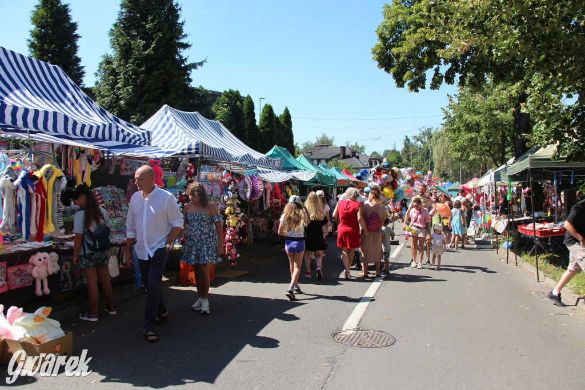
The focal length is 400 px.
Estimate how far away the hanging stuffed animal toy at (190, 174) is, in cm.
860.9
